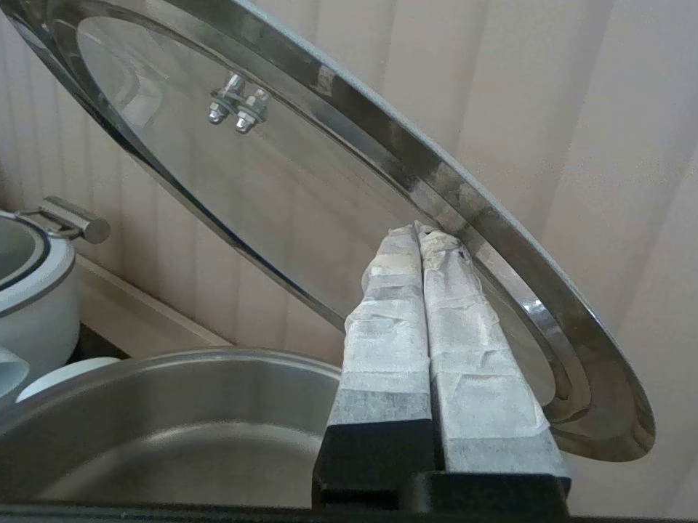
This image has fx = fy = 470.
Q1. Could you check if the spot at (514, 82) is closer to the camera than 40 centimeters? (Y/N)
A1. Y

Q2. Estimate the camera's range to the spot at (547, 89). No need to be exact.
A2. 28 centimeters

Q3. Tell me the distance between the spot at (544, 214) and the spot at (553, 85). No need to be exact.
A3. 8 centimeters

